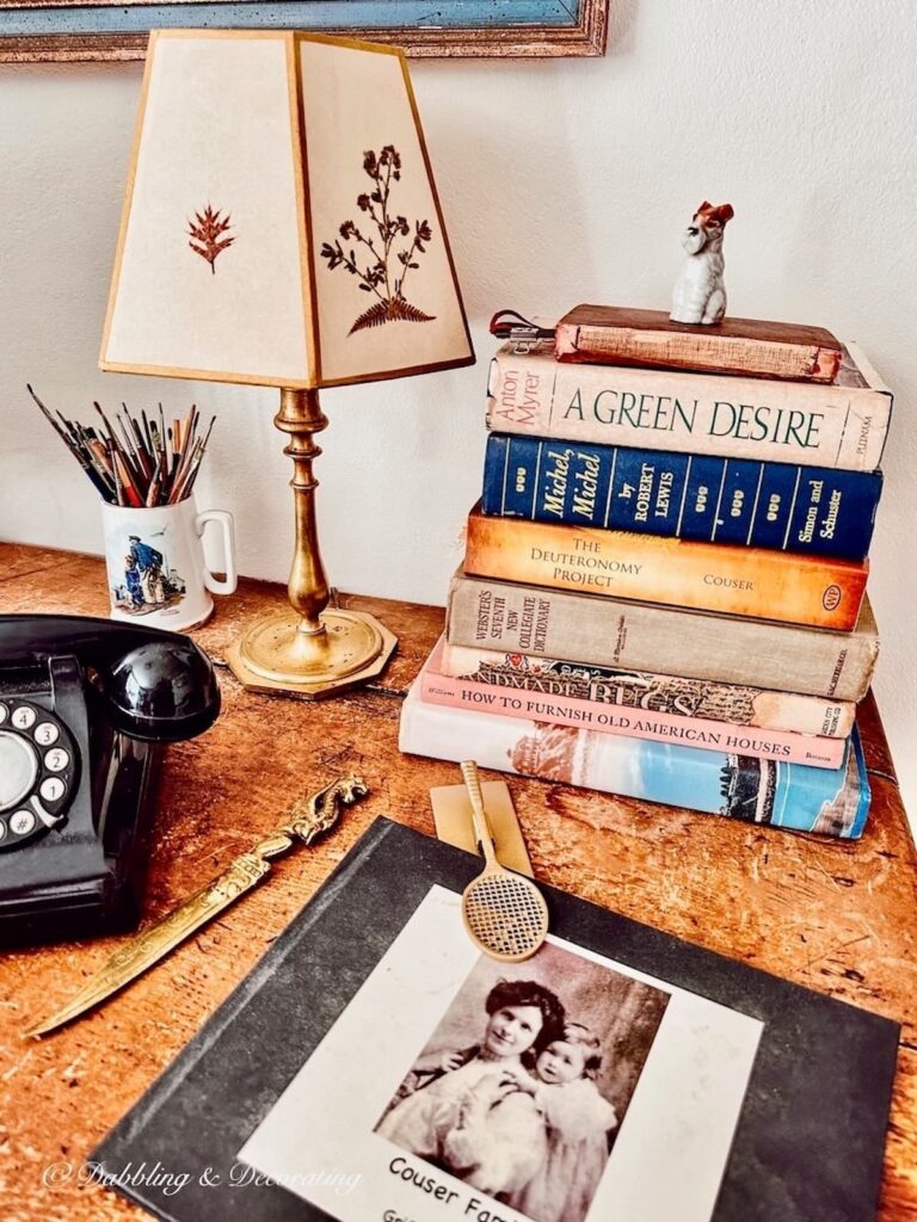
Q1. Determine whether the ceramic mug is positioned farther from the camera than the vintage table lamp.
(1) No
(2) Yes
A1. (2) Yes

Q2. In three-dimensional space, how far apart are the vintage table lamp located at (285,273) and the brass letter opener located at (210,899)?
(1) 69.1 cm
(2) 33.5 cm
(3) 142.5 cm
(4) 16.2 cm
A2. (2) 33.5 cm

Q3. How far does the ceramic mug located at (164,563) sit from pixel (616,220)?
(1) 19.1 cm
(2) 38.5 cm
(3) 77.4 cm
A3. (2) 38.5 cm

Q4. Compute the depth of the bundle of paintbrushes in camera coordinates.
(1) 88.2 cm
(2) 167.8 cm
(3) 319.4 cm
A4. (1) 88.2 cm

